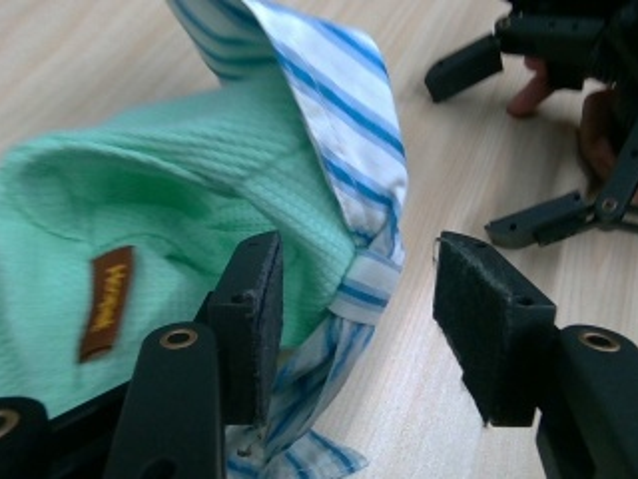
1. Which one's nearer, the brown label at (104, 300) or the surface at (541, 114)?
brown label at (104, 300)
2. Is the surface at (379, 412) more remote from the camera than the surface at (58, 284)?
yes
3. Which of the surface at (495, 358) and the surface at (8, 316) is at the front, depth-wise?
surface at (495, 358)
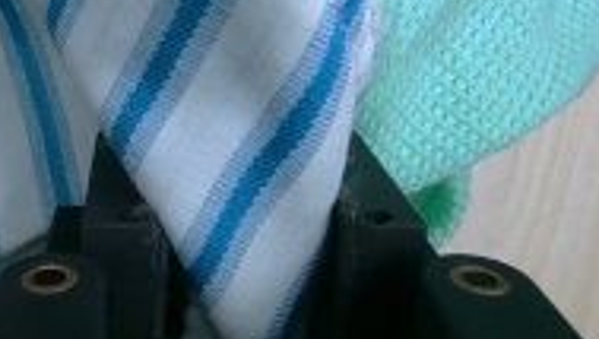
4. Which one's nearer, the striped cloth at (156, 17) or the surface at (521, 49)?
striped cloth at (156, 17)
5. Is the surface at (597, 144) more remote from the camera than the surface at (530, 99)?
yes
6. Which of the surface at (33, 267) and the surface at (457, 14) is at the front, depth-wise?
surface at (33, 267)
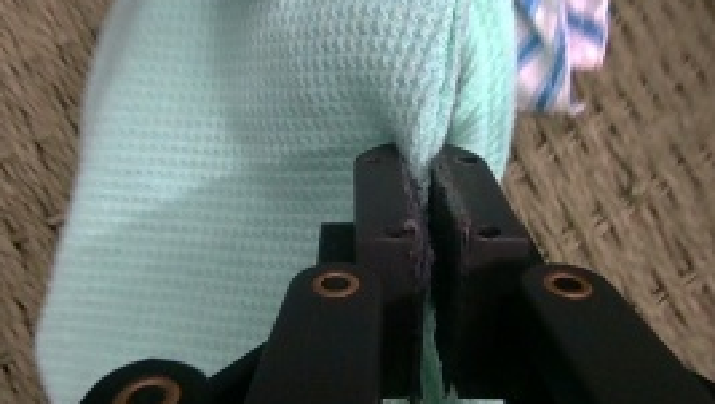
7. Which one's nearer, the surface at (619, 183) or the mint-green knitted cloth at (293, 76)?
mint-green knitted cloth at (293, 76)
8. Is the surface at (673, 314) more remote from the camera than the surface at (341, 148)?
yes
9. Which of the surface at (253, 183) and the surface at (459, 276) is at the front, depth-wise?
surface at (459, 276)
